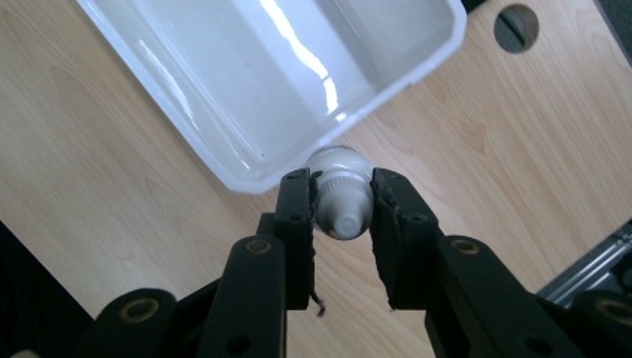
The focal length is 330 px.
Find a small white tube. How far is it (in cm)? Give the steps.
Location: (342, 196)
Endpoints: (318, 192), (371, 192)
Size in pixels = 371 − 318 = 53 px
True size ≈ 1.7 cm
Distance from the camera = focal length × true size ÷ size in pixels = 330 × 1.7 ÷ 53 = 10.6 cm
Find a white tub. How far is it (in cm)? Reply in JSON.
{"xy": [246, 82], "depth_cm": 30.5}
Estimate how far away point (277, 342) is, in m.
0.05
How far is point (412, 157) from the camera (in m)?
0.33
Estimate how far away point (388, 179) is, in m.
0.10
